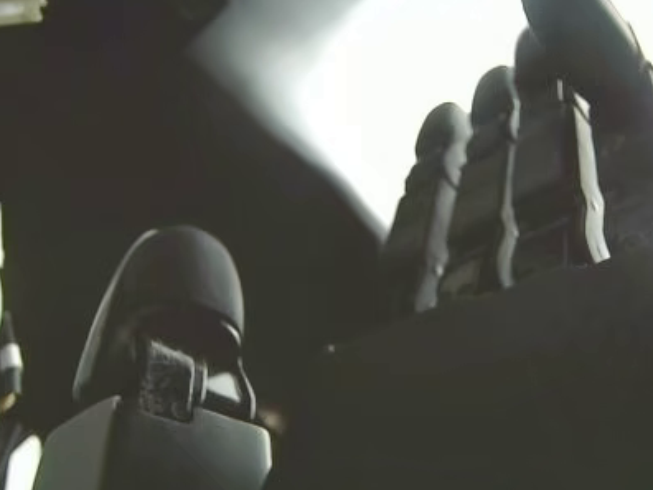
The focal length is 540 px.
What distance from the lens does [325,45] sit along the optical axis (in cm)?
56.0

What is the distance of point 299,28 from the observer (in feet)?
1.853

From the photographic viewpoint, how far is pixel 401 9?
474mm

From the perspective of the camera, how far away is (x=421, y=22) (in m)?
0.471
